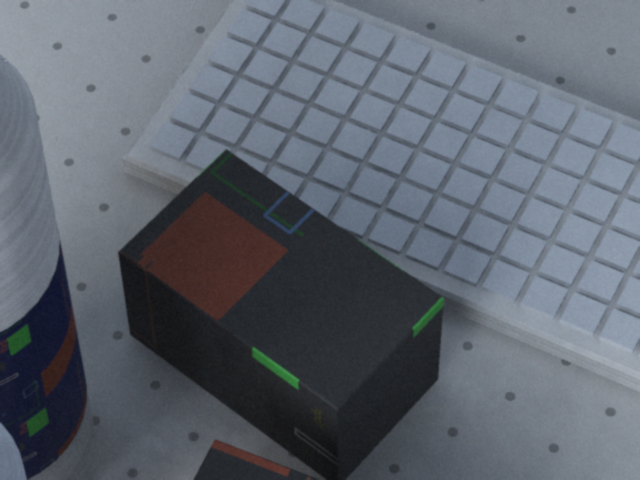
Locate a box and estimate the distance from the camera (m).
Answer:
(282, 315), 0.961 m

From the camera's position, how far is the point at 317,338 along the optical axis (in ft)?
3.134

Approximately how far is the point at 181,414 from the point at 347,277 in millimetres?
104

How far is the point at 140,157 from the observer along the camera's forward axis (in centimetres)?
107.5

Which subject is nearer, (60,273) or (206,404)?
(60,273)

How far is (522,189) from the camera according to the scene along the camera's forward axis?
3.482 feet

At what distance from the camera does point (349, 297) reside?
3.169 feet

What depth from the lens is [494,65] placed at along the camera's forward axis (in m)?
1.103

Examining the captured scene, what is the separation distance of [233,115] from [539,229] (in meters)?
0.155

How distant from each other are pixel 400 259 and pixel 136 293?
0.125 m

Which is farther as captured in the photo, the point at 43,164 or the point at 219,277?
the point at 219,277

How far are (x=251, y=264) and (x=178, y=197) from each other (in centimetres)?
4.7

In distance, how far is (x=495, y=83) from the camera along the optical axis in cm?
109.4

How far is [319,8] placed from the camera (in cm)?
111.9

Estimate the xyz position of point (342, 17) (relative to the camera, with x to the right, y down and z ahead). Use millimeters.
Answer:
(11, -108, 1116)

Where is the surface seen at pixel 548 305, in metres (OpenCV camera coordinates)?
(0.102, 0.029, 1.025)

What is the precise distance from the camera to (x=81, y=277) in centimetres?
105.5

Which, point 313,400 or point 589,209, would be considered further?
point 589,209
